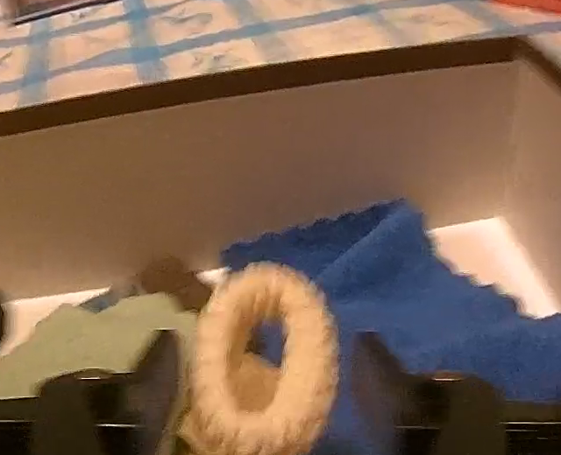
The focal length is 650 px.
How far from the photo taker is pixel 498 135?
0.336m

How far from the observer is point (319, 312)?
0.493 ft

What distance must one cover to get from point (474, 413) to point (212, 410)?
0.217ft

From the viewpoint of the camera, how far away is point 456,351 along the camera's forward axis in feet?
0.876

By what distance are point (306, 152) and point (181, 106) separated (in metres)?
0.067

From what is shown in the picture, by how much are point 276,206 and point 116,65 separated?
322 millimetres

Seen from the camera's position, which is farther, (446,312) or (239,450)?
(446,312)

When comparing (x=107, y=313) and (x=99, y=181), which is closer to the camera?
(x=107, y=313)

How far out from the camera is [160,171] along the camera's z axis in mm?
314

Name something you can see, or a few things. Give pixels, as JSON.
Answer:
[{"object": "cream fuzzy sock", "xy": [258, 372]}]

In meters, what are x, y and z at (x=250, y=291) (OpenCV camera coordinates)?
(-0.007, 0.015, 0.152)

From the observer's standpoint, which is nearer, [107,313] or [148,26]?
[107,313]

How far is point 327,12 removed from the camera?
64.9cm

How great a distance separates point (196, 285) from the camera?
0.317 m

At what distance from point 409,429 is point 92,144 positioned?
241 millimetres

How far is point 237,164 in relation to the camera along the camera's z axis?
1.048 ft

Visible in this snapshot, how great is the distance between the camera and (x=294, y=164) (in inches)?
12.81

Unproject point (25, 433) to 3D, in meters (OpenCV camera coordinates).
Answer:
(-0.035, 0.029, 0.084)
